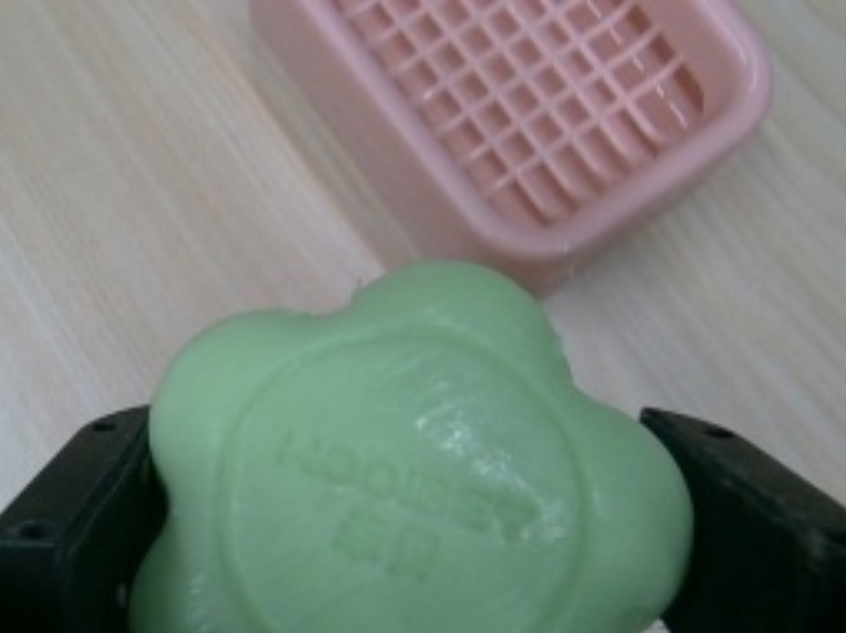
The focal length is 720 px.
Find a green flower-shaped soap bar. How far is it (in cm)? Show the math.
Location: (423, 541)
Edge pixels: (173, 503), (685, 556)
Span in the image = √((685 − 173)² + (556 − 503)²) = 515 px
True span ≈ 5.3 cm
Depth = focal length × true span ÷ span in the image = 720 × 5.3 ÷ 515 = 7.4 cm
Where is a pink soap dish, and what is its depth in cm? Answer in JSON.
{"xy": [532, 117], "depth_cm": 18.8}
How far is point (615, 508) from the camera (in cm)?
7.0
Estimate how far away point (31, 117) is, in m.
0.198
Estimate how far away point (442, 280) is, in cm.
8.0
